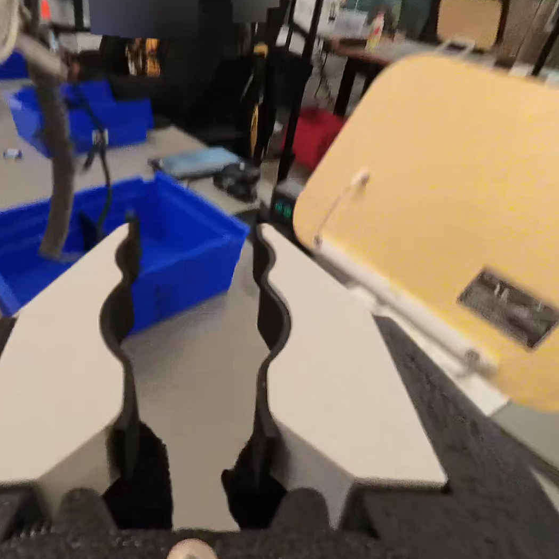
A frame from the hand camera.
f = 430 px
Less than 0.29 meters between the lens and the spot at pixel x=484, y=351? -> Nope.
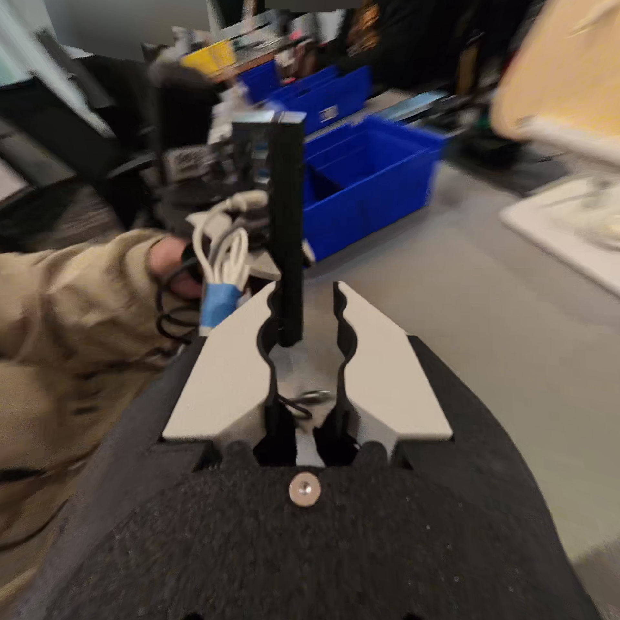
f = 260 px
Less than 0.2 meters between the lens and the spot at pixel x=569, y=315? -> Nope.
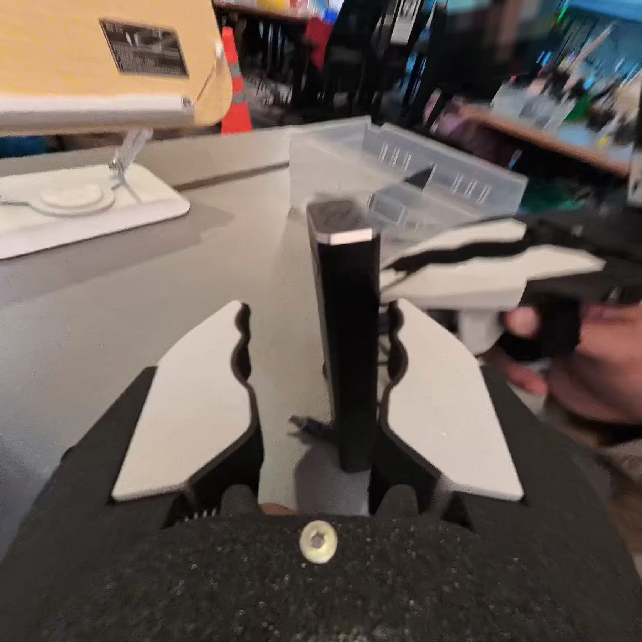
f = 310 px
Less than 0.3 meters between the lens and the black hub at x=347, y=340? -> Yep.
